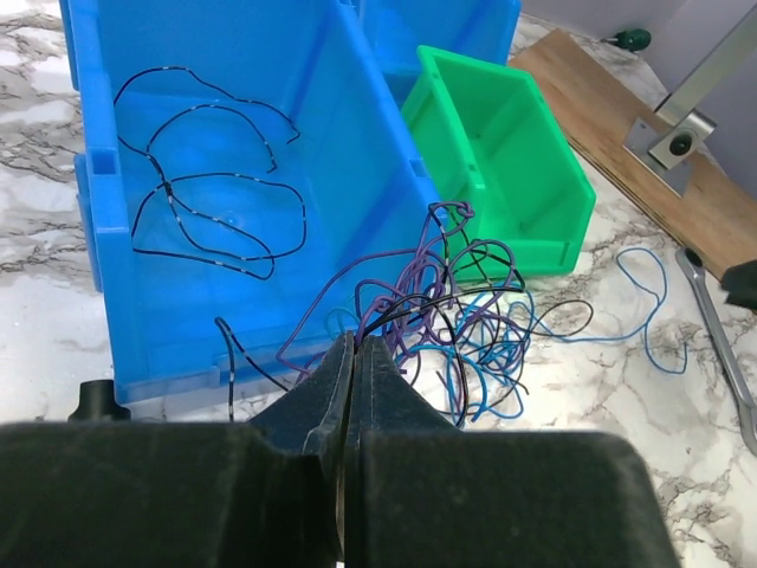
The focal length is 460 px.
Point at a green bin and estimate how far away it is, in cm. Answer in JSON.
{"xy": [492, 144], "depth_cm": 44.8}
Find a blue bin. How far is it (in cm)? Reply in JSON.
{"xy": [296, 56], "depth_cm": 33.3}
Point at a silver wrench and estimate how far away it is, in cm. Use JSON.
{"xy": [690, 260], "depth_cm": 53.0}
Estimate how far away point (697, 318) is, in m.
0.48
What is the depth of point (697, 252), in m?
0.54
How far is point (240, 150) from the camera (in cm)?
33.5
